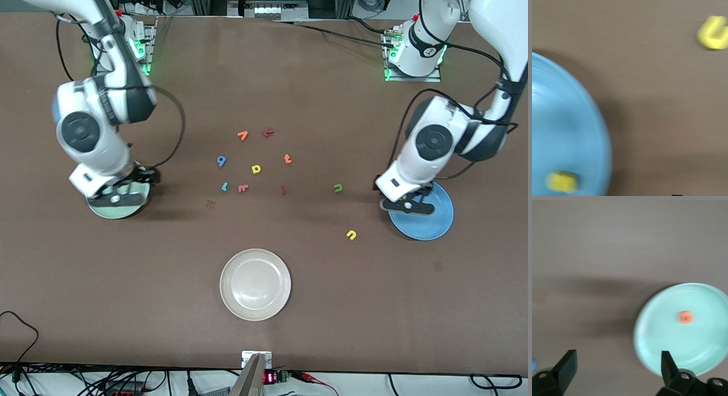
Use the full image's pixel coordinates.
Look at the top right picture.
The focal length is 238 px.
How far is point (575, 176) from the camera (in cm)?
24.1
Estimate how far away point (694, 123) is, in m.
0.227
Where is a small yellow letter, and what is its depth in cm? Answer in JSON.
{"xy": [561, 181], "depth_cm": 23.8}
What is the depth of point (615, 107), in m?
0.231
